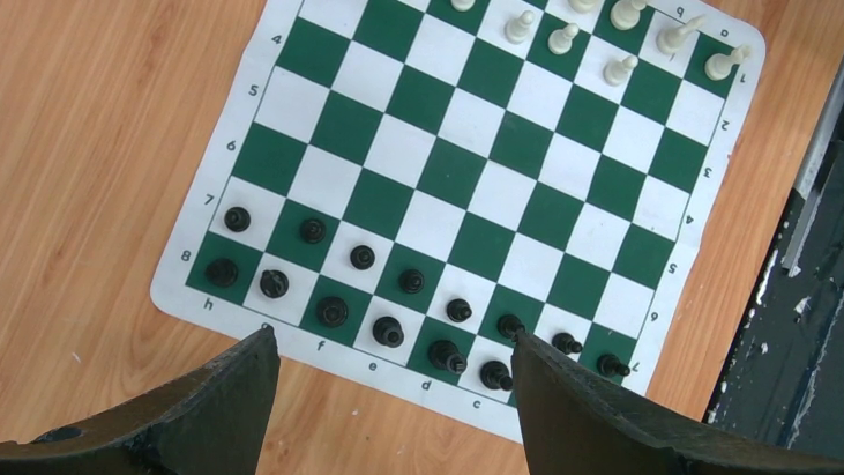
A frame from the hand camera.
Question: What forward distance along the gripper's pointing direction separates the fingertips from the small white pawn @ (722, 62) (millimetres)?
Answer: 261 millimetres

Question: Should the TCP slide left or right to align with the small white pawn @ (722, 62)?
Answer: right

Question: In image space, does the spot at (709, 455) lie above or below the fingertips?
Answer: below

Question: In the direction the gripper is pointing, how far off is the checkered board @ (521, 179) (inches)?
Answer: 7.3 inches

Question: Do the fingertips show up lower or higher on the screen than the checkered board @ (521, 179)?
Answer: lower

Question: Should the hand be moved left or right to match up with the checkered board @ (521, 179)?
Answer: right

